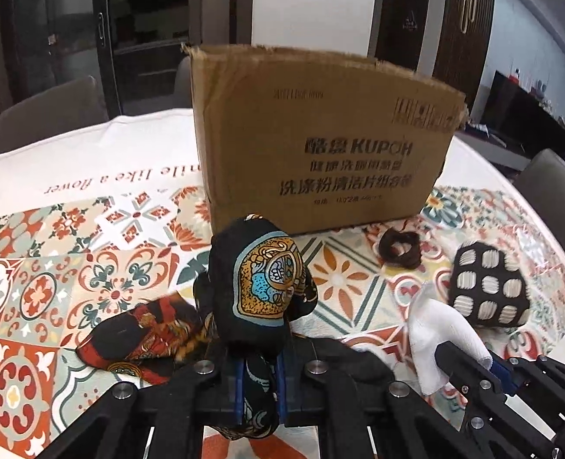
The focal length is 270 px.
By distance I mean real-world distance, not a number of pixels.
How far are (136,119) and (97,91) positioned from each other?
151 millimetres

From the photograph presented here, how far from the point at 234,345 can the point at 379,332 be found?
0.137 metres

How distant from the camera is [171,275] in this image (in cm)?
20.0

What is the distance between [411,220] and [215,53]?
27.8 cm

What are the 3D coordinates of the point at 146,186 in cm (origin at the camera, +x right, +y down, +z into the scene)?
(-16.0, -5.4, 28.5)

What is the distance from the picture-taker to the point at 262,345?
8.4 cm

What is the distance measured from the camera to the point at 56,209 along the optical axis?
0.803 ft

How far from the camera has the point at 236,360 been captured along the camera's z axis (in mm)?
82

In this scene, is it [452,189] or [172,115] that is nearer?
[452,189]

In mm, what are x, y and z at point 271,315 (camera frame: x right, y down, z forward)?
(-3, 28, 85)

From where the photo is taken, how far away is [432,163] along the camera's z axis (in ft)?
0.745

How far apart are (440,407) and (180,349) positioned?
0.187m

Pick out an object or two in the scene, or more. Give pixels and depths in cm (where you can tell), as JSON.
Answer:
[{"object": "black patterned scarf", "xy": [261, 288], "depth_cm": 8.7}, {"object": "tile-pattern cloth", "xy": [24, 283]}]

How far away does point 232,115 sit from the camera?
0.482 feet

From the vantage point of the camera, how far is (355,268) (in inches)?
8.80

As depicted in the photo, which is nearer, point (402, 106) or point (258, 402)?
point (258, 402)

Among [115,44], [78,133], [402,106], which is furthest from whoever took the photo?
[115,44]

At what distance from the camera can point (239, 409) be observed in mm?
60
